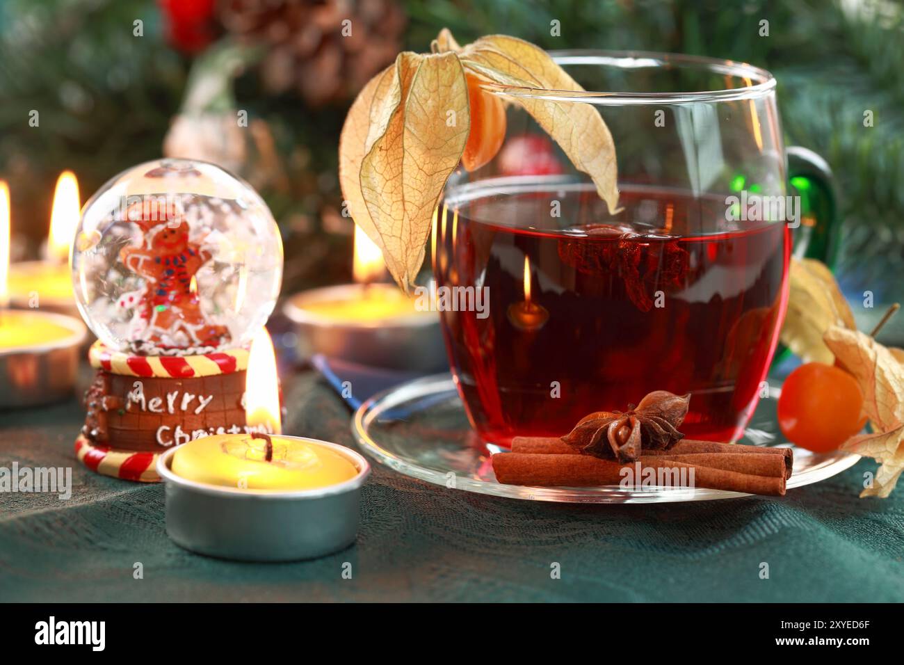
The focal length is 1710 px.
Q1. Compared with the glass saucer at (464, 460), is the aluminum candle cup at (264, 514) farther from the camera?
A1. No.

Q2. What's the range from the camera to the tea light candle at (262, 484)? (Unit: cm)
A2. 34.4 cm.

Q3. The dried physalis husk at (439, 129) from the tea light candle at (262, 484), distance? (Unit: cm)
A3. 8.4 cm.

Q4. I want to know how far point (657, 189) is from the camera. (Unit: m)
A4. 0.403 m.

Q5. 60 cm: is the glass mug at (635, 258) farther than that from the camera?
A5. No.

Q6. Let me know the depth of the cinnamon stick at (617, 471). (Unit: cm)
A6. 36.7 cm.

